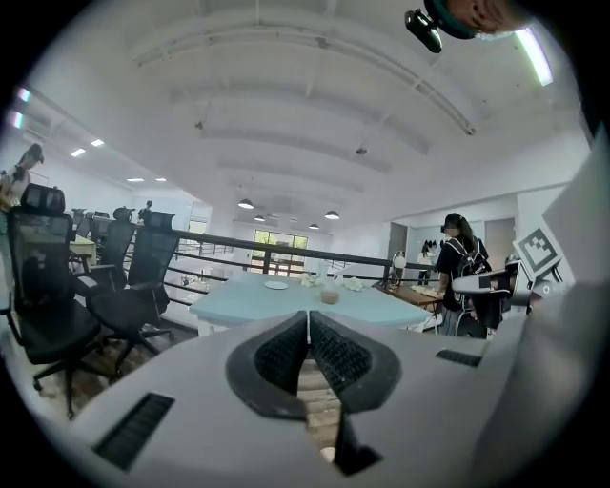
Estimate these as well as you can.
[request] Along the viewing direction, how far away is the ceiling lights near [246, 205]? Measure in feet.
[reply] 14.5 ft
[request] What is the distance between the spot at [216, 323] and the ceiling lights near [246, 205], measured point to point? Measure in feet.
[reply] 15.0 ft
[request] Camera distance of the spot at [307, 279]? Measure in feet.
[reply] 3.4 ft
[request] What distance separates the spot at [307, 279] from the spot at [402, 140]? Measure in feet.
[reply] 10.9 ft
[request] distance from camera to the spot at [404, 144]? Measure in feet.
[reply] 8.2 ft
